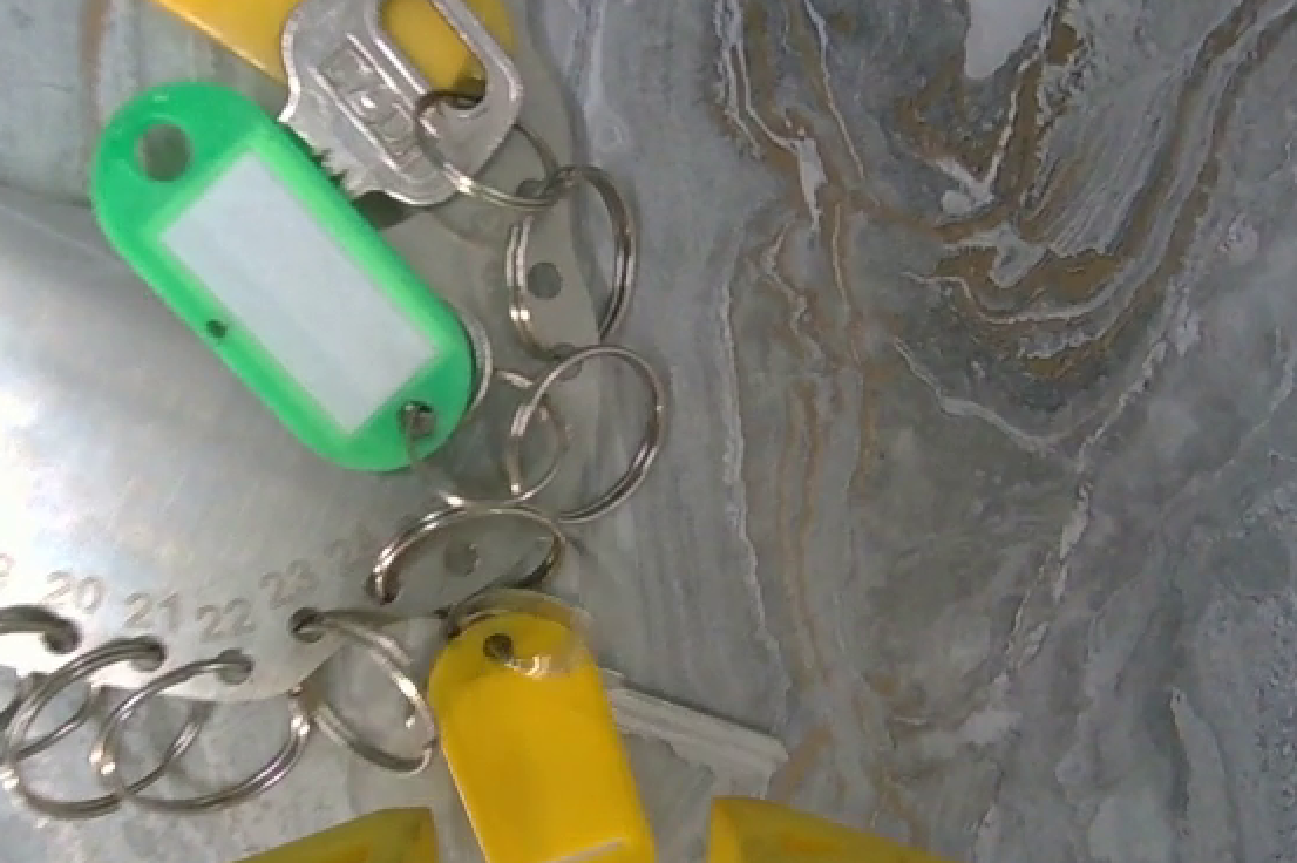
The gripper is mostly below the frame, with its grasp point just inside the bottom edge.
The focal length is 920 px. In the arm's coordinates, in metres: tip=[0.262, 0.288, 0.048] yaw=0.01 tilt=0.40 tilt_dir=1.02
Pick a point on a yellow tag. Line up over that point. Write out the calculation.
Yellow tag: pixel (542, 770)
Where the gripper would land: (543, 784)
Gap right in the picture ≈ 0.001 m
Gap up in the picture ≈ 0.001 m
Picture right, in the arm's axes = (cos(yaw), sin(yaw)) = (cos(0.01), sin(0.01)) = (1.000, 0.010)
Picture up, in the arm's axes = (-sin(yaw), cos(yaw)) = (-0.010, 1.000)
Move = gap right × picture right + gap up × picture up = 0.001 × (1.000, 0.010) + 0.001 × (-0.010, 1.000) = (0.001, 0.001) m
Goal = tip + move = (0.262, 0.288) + (0.001, 0.001) = (0.263, 0.289) m
Length of the move = √(0.001² + 0.001²) = 0.001 m
Lined up already (within 0.02 m)? 0.001 < 0.02, so yes
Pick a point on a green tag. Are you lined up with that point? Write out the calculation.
Green tag: pixel (280, 291)
Where the gripper would land: (543, 784)
Gap right in the picture ≈ -0.027 m
Gap up in the picture ≈ 0.057 m
Picture right, in the arm's axes = (cos(yaw), sin(yaw)) = (cos(0.01), sin(0.01)) = (1.000, 0.010)
Picture up, in the arm's axes = (-sin(yaw), cos(yaw)) = (-0.010, 1.000)
Move = gap right × picture right + gap up × picture up = -0.027 × (1.000, 0.010) + 0.057 × (-0.010, 1.000) = (-0.028, 0.057) m
Goal = tip + move = (0.262, 0.288) + (-0.028, 0.057) = (0.234, 0.345) m
Length of the move = √((-0.028)² + 0.057²) = 0.064 m
Lined up (within 0.02 m)? 0.064 ≥ 0.02, so no
